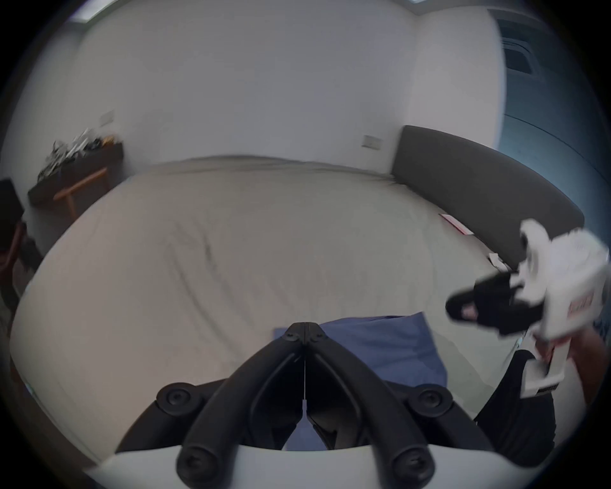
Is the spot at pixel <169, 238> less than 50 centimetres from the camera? Yes
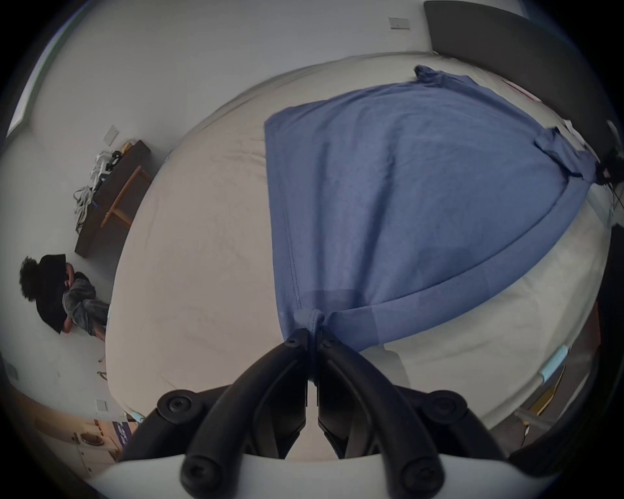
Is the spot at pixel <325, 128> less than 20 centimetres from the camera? No
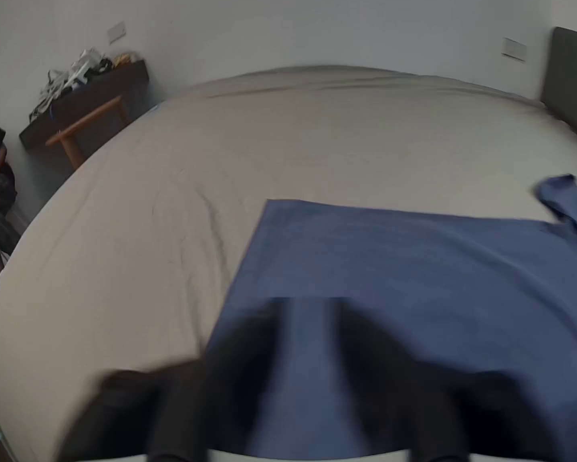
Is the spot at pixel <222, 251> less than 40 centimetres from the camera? Yes
